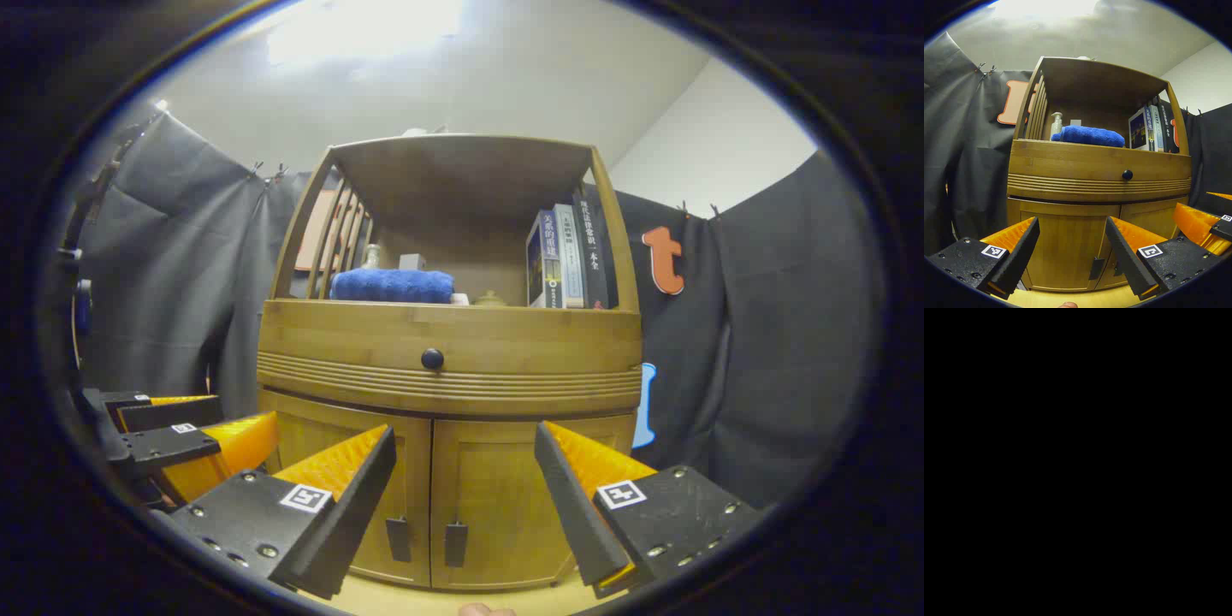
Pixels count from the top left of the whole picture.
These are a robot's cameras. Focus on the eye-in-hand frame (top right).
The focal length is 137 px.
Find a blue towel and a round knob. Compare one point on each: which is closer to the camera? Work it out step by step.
Blue towel: pixel (1088, 136), depth ≈ 33.8 cm
Round knob: pixel (1127, 174), depth ≈ 28.8 cm
Depths: 28.8 < 33.8
Closer: round knob
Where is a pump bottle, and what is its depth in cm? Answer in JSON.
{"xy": [1056, 125], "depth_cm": 55.8}
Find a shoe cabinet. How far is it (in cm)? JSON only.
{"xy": [1095, 171], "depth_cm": 29.4}
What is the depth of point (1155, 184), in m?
0.302
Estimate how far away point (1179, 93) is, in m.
1.052
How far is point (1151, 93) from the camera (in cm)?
54.7
